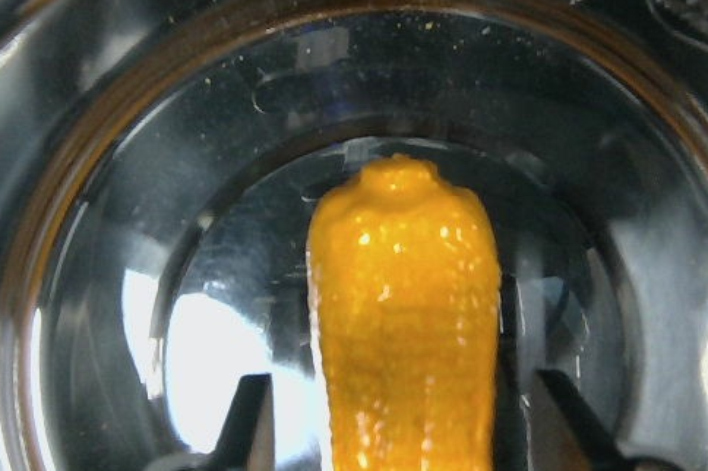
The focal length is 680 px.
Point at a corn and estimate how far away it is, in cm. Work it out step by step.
Pixel: (403, 269)
Edge pixels: (316, 333), (498, 333)
Size in the image = 498 - 316 = 182 px
True size ≈ 4.1 cm
Depth = focal length × true size / size in the image = 680 × 4.1 / 182 = 15.3 cm
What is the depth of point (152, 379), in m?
0.180
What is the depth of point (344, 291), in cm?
14.3
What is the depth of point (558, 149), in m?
0.191
